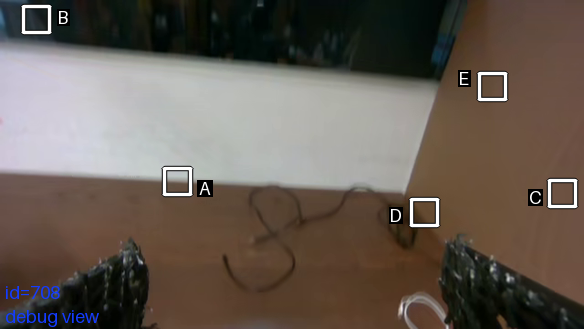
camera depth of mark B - 753 mm.
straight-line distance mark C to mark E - 286 mm.
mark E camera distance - 691 mm.
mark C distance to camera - 530 mm.
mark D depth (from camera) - 920 mm.
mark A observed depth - 961 mm.
